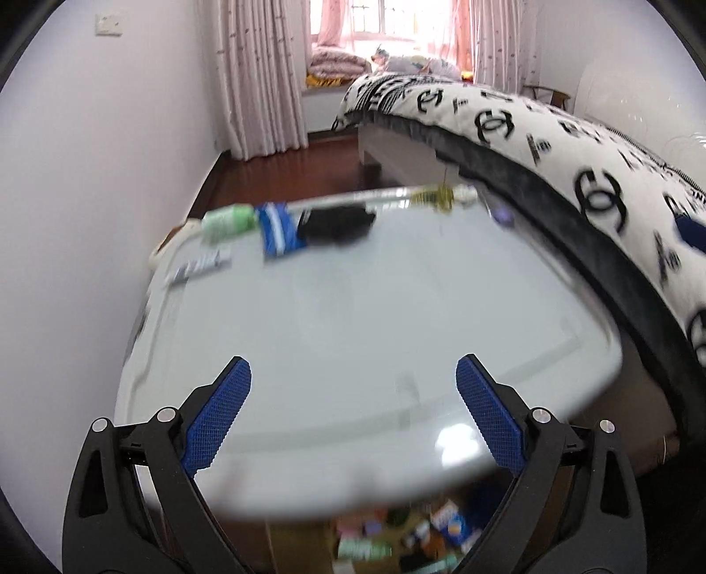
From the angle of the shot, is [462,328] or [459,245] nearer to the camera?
[462,328]

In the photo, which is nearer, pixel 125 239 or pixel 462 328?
pixel 462 328

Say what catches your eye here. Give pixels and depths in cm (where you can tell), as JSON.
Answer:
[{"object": "black cloth", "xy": [337, 225], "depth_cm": 36.9}, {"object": "white tube", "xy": [200, 267], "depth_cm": 35.0}, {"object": "green bottle", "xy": [227, 223], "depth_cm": 39.1}, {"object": "pale lid", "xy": [374, 318], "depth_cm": 29.8}, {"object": "white wall", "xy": [88, 177]}, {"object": "blue packet", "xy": [278, 232], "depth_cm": 37.7}]

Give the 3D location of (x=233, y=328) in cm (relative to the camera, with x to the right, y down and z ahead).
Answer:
(-14.2, 4.8, 29.2)

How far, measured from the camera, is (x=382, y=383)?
0.796 ft

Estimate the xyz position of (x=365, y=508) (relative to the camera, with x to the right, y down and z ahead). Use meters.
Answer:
(0.008, 0.181, 0.167)

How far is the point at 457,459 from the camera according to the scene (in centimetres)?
18.4

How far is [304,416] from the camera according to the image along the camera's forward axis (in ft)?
0.72

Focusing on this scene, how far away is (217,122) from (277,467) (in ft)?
6.91

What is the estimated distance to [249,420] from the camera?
0.22 meters

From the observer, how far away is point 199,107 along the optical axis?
1220 mm

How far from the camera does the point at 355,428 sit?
212mm

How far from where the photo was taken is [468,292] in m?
0.32

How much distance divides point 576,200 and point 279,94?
6.262ft

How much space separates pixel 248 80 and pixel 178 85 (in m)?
0.63

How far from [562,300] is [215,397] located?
1.313 ft

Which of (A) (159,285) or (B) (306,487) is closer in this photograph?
(B) (306,487)

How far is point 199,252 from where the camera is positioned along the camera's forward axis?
39.3 centimetres
